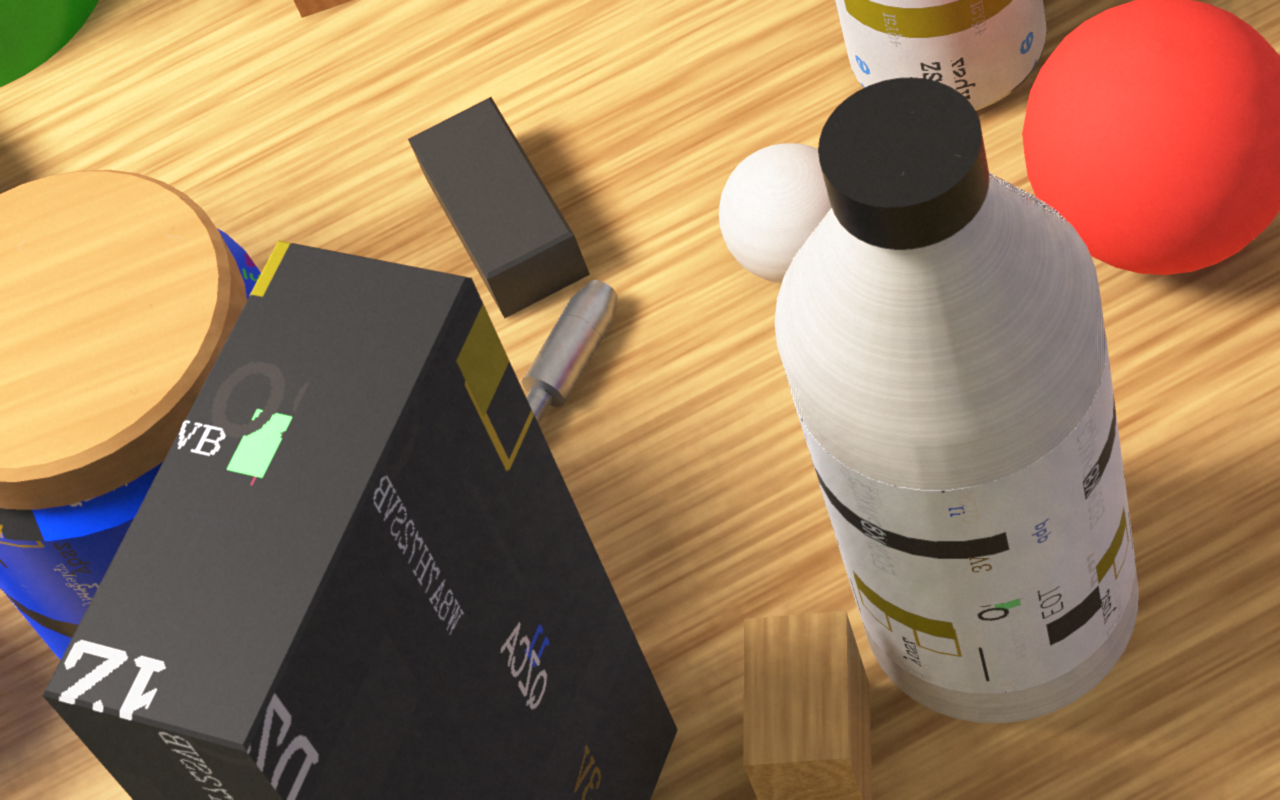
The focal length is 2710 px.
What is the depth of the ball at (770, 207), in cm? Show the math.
True size ≈ 3.4 cm
Edge pixels: (736, 259), (810, 146)
Size in pixels = √((810 - 736)² + (259 - 146)²) = 135 px
Distance = focal length · true size / size in pixels = 2710 · 3.4 / 135 = 68.3 cm
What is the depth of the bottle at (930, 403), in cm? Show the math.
True size ≈ 6.3 cm
Edge pixels: (800, 422), (1111, 377)
Size in pixels = √((1111 - 800)² + (422 - 377)²) = 314 px
Distance = focal length · true size / size in pixels = 2710 · 6.3 / 314 = 54.4 cm
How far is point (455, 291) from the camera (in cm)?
48.1
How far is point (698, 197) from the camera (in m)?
0.718
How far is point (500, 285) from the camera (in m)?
0.698
